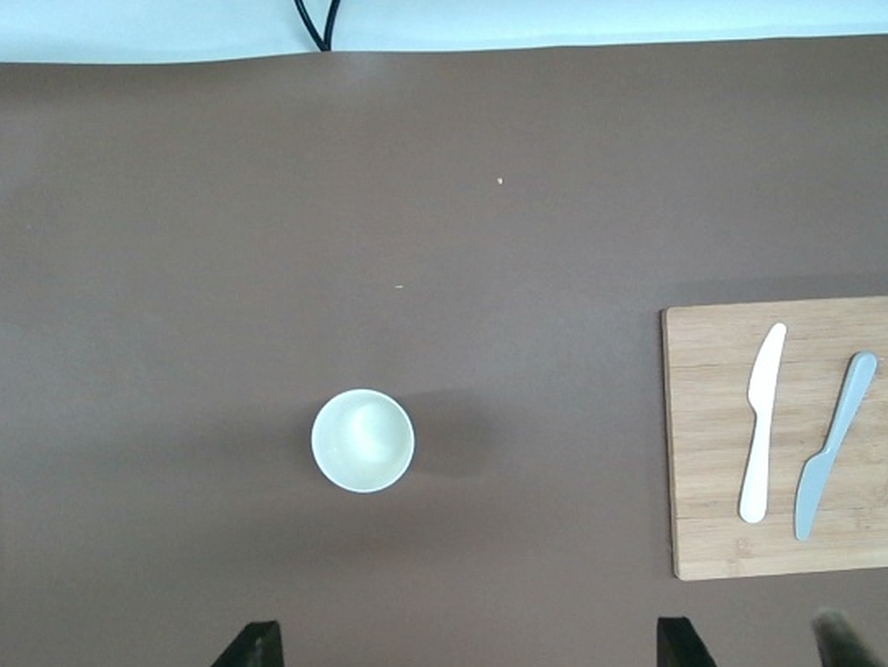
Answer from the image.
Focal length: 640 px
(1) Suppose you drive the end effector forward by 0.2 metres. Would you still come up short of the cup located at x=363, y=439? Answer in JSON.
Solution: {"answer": true}
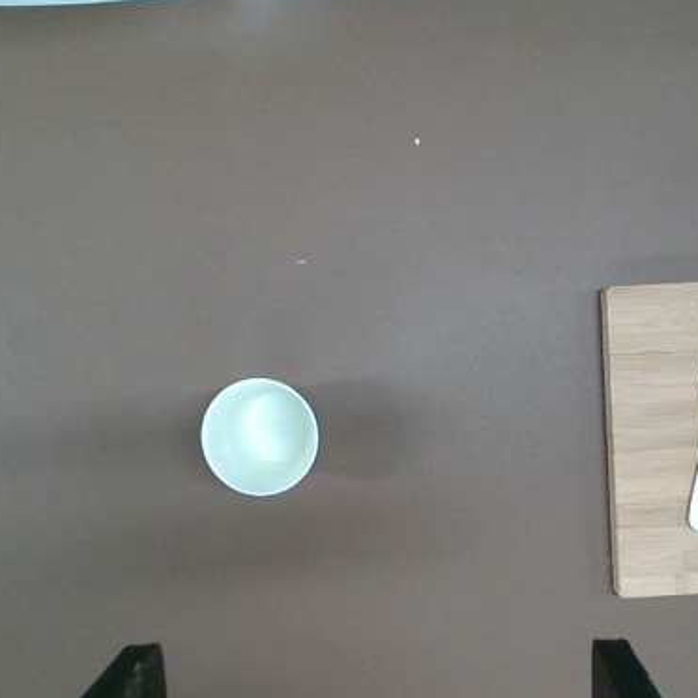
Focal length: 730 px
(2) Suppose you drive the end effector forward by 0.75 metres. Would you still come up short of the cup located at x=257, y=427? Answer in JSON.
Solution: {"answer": false}
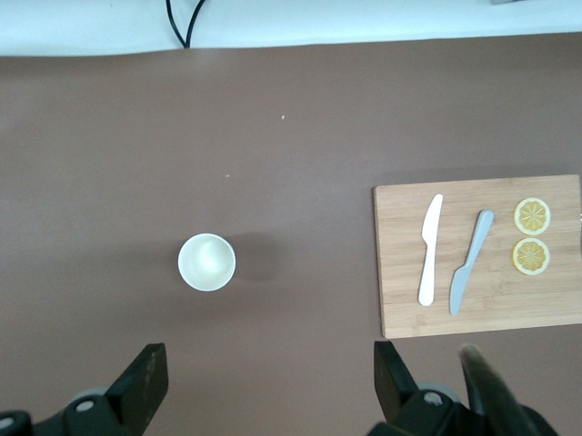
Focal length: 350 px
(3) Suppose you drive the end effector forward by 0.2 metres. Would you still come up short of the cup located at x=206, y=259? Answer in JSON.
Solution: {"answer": true}
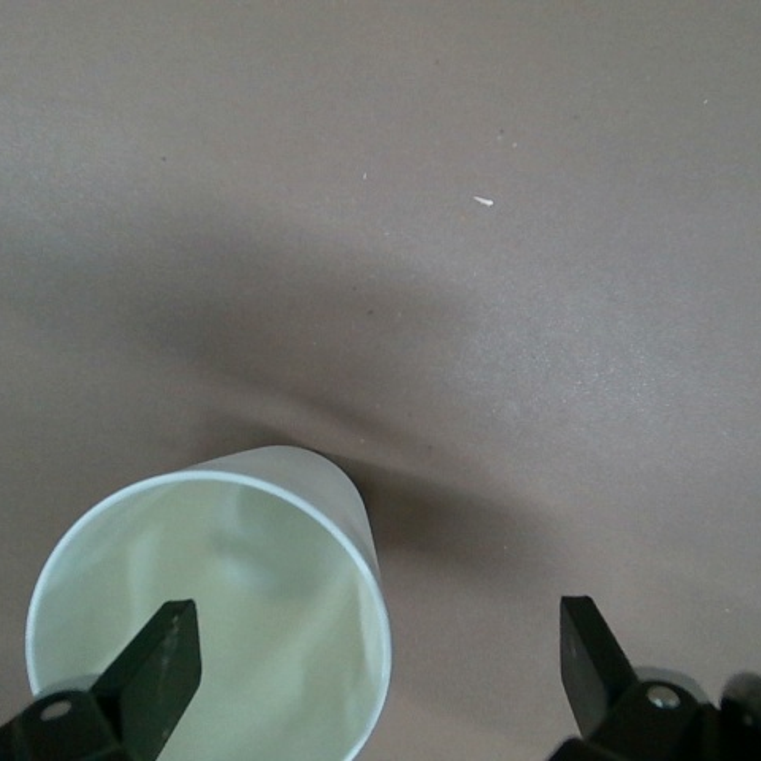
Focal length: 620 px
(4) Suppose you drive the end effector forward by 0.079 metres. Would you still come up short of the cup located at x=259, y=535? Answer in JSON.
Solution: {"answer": false}
